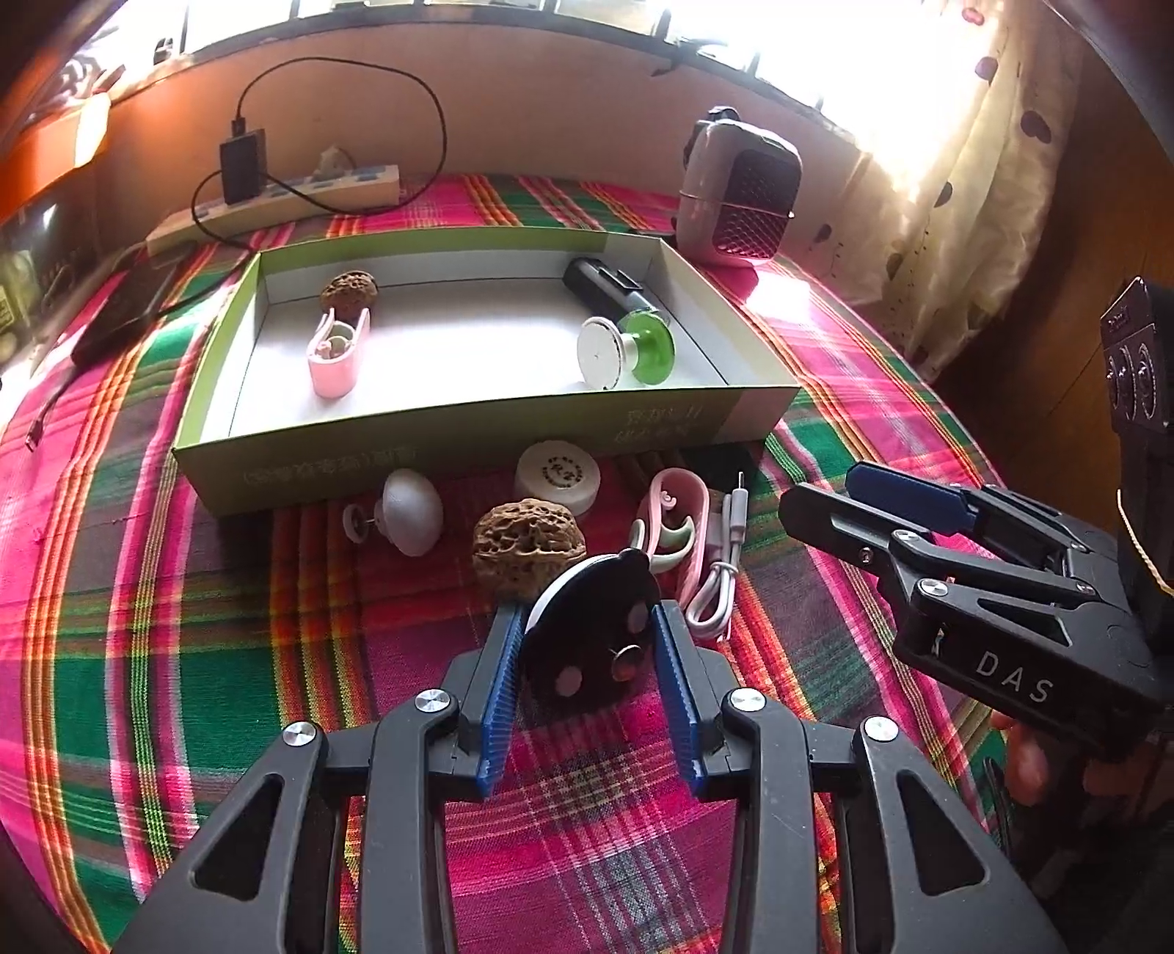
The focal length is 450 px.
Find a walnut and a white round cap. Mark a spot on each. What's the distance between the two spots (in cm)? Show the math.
Walnut: at (527, 541), depth ≈ 11.7 cm
White round cap: at (556, 472), depth ≈ 14.1 cm
Difference in the image plane ≈ 2.0 cm
Depth difference = 14.1 − 11.7 = 2.4 cm
Total distance = √(difference in the image plane² + depth difference²) = √(2.0² + 2.4²) = 3.1 cm
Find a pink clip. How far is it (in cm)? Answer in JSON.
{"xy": [336, 346], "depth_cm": 16.5}
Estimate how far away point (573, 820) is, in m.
0.097
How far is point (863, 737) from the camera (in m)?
0.061
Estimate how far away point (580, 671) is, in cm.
10.8
